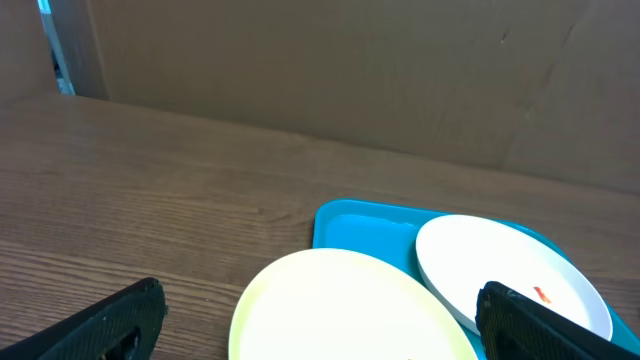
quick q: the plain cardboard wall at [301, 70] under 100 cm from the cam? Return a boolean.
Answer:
true
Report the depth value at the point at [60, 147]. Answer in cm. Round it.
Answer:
approx. 45 cm
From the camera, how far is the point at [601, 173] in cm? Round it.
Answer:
approx. 60 cm
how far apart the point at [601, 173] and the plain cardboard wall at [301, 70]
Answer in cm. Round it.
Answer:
approx. 59 cm
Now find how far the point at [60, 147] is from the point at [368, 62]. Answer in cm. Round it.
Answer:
approx. 48 cm
